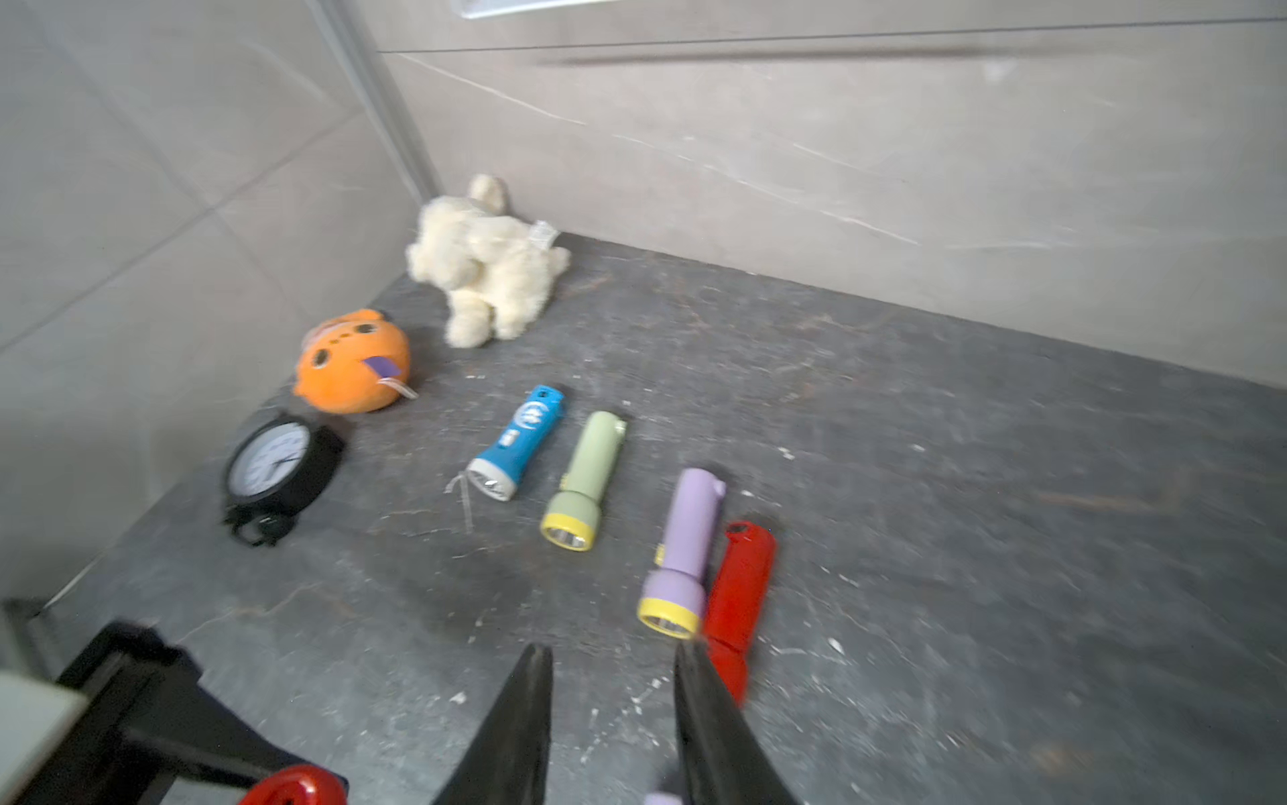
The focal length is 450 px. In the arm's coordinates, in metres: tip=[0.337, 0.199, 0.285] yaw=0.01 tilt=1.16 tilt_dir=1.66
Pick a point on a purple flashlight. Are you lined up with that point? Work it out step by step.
Purple flashlight: pixel (672, 605)
Spot straight below the gripper: (696, 760)
Gap right in the picture ≈ -0.006 m
Gap up in the picture ≈ 0.080 m
Picture right, in the arm's axes = (cos(yaw), sin(yaw)) = (cos(0.01), sin(0.01)) = (1.000, 0.010)
Picture up, in the arm's axes = (-sin(yaw), cos(yaw)) = (-0.010, 1.000)
Move = gap right × picture right + gap up × picture up = -0.006 × (1.000, 0.010) + 0.080 × (-0.010, 1.000) = (-0.007, 0.080) m
New position = tip + move = (0.337, 0.199) + (-0.007, 0.080) = (0.330, 0.279) m
Length of the move = √((-0.007)² + 0.080²) = 0.080 m
Lined up (within 0.02 m)? 0.080 ≥ 0.02, so no
